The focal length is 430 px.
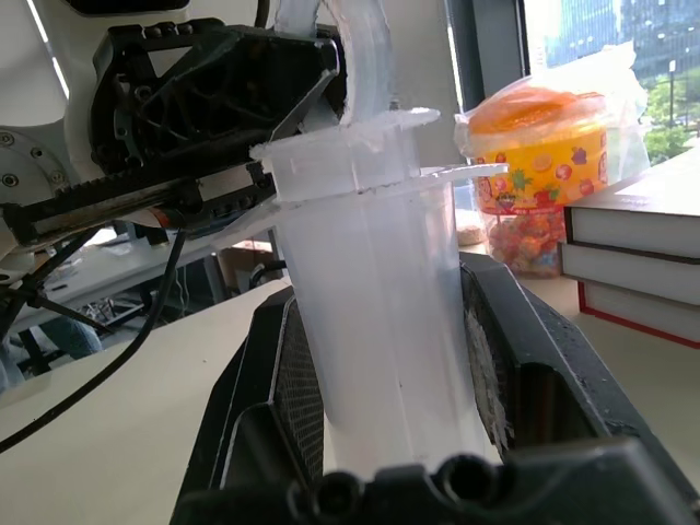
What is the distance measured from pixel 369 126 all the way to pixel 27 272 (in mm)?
230

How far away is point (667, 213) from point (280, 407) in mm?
320

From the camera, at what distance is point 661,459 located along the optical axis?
0.056m

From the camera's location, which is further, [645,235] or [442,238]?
[645,235]

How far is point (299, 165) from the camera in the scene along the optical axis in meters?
0.073

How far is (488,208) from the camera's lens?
1.525ft

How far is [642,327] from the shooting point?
1.072 feet

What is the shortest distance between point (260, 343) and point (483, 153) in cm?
39.4

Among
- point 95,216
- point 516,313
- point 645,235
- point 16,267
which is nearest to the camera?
point 516,313

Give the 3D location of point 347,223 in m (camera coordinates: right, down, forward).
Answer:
(0.000, -0.007, 0.073)

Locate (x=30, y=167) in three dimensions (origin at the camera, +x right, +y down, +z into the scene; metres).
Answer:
(-0.132, -0.040, 0.179)

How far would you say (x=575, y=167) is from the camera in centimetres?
38.5

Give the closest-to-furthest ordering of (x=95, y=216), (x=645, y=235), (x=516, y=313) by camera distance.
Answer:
(x=516, y=313), (x=95, y=216), (x=645, y=235)

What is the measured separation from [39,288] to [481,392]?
238 mm

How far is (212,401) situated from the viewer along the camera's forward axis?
6.5 centimetres

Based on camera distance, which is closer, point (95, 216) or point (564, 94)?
point (95, 216)

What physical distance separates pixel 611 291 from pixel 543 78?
7.85 inches

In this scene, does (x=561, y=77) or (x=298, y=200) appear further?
(x=561, y=77)

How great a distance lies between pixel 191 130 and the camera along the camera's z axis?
0.113 meters

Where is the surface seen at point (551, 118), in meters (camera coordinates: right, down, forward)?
(0.181, -0.126, 0.374)

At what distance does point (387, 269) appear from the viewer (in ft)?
0.248

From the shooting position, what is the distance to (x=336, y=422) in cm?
8.7

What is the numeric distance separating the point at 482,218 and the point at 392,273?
43.8 centimetres
